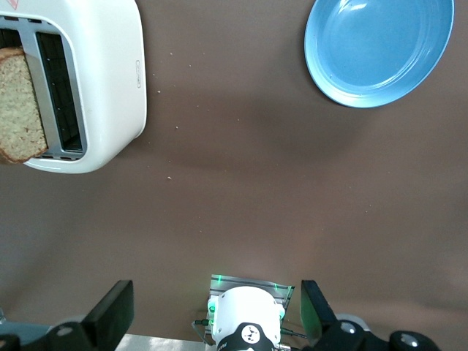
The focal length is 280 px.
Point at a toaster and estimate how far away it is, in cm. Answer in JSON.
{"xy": [82, 45], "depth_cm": 28.2}
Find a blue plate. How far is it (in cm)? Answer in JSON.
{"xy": [373, 50], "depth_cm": 41.7}
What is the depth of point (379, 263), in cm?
62.0
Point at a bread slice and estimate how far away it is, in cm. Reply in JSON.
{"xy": [23, 142], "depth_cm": 30.1}
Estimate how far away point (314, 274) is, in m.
0.642
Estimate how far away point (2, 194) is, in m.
0.566
